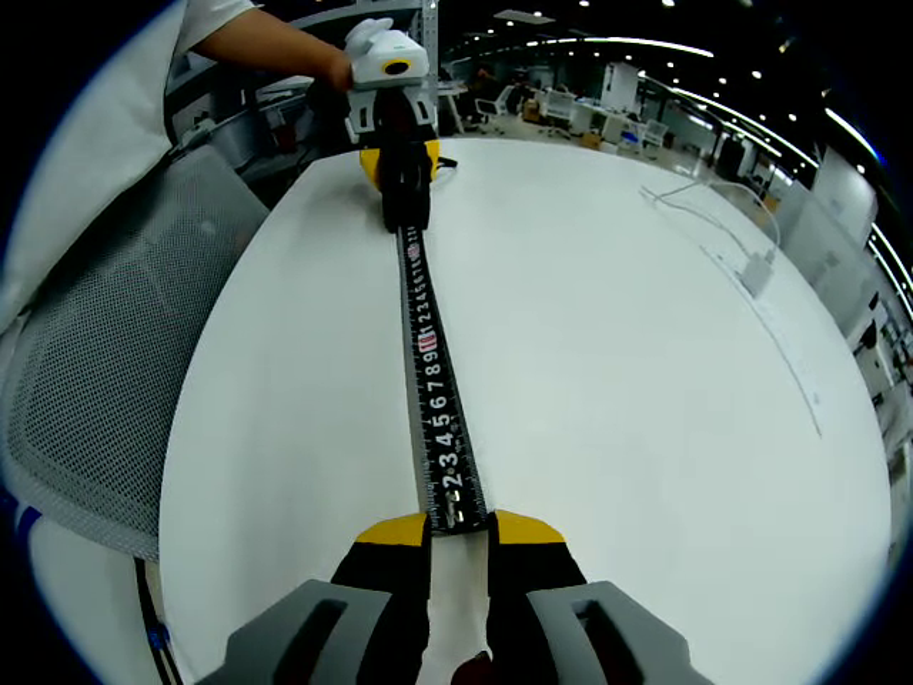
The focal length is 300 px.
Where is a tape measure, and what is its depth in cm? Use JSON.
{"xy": [454, 500], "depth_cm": 11.6}
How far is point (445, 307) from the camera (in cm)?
19.8
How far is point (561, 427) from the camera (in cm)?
15.2
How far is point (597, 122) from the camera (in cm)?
270.4
